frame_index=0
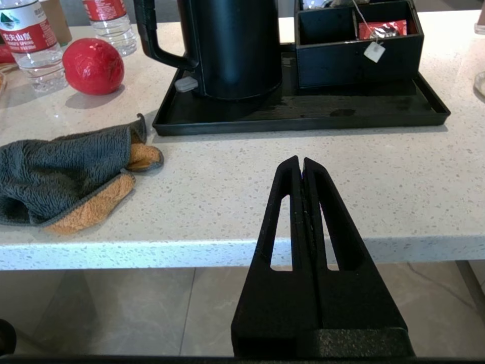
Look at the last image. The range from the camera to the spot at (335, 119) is 0.385 m.
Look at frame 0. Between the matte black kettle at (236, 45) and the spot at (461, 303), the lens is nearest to the matte black kettle at (236, 45).
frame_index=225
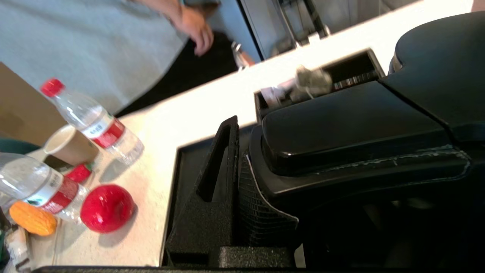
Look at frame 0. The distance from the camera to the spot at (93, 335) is 1.147 m.
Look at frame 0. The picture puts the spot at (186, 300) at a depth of 1.198 m.
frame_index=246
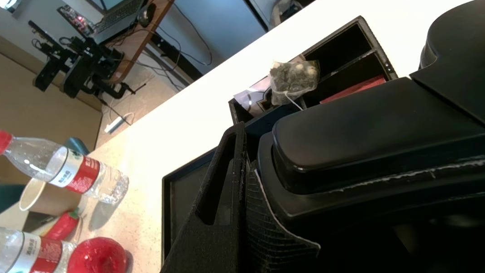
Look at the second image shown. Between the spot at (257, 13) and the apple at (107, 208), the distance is 1.583 m.
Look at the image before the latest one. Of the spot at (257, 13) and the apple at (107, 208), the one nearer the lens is the apple at (107, 208).
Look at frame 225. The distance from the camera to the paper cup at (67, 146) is 0.521 m.
